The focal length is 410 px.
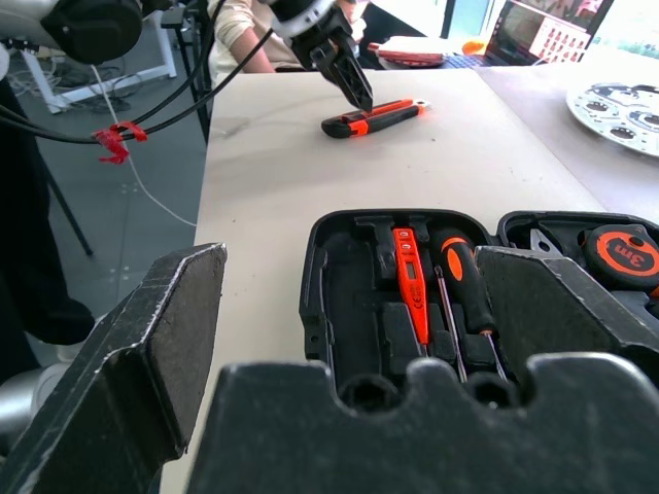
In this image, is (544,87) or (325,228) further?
(544,87)

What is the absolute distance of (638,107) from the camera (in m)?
0.496

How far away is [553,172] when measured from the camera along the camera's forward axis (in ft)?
1.341

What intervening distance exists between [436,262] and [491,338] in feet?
0.228

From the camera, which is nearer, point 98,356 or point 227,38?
point 98,356

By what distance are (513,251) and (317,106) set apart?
461 millimetres

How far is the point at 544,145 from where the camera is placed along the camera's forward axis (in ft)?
1.468

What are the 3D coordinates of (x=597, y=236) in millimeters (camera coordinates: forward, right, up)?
(309, 208, 7)

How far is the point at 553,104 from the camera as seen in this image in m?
0.521

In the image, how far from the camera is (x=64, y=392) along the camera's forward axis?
5.4 cm

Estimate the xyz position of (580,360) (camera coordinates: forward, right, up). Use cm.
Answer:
(5.3, 3.3, -1.5)

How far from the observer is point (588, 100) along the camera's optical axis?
514 millimetres

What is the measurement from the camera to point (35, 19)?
295 millimetres

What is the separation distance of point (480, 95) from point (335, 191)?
0.292 m

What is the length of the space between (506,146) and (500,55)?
57.5 centimetres

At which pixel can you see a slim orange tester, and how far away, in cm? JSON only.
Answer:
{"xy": [411, 283], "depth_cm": 28.1}

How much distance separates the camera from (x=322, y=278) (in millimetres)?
285
